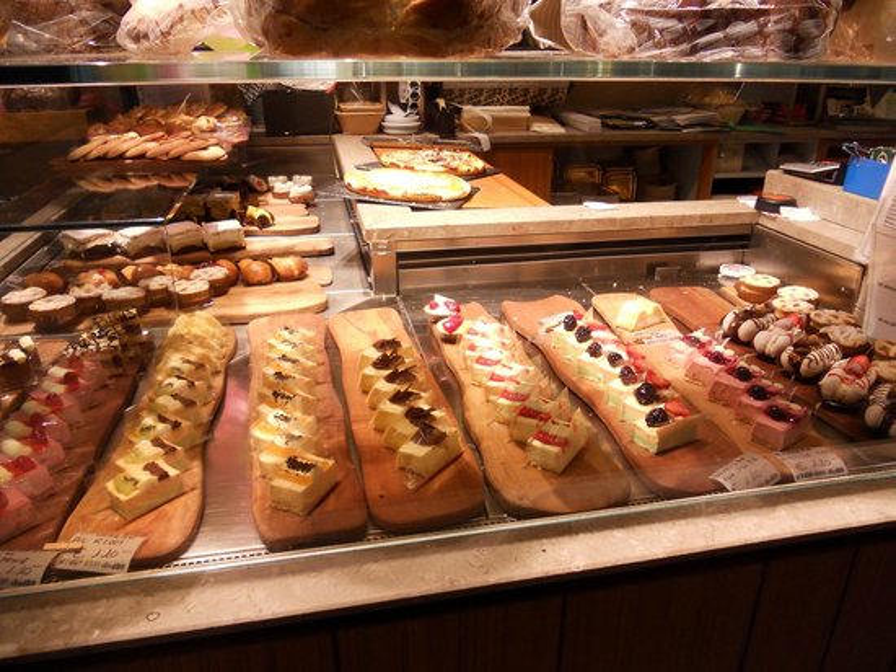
Q: Need depth of the long wooden board seen at x=693, y=387 from the camera. Answer in centimeters. A rough figure will do. Number only.
A: 119
Q: Need depth of the price tag seen at x=100, y=553 from the camera. Answer in centimeters. A rough figure will do. Number only.
A: 88
Q: Need depth of the pastry seen at x=144, y=488 from the camera. Answer in centimeters. A rough figure will do. Number only.
A: 94
Q: Need depth of the round pastry seen at x=847, y=382 from the camera. Answer in centimeters. A rough figure will do. Number only.
A: 113
Q: Need depth of the point at x=530, y=431 from the camera. Answer in centimeters. A rough figure will do. Number only.
A: 105
Q: Need depth of the point at x=426, y=340 from the camera. Answer in centimeters. A rough figure will do. Number only.
A: 129
Q: Need depth of the wooden serving board seen at x=649, y=465 from the camera. Answer in centimeters. A rough figure will do. Number only.
A: 103
